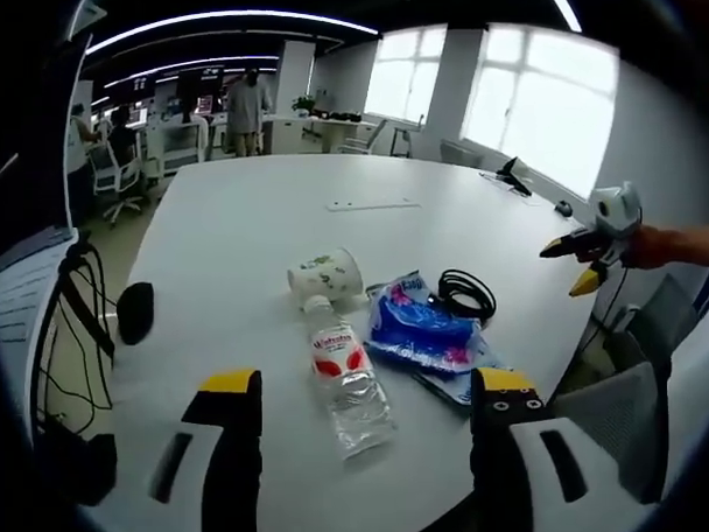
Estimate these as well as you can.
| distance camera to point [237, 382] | 9.0 centimeters. |
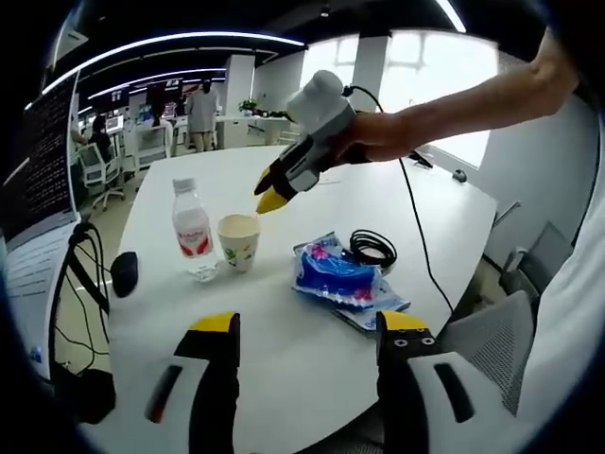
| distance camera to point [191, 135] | 232.5 centimeters. |
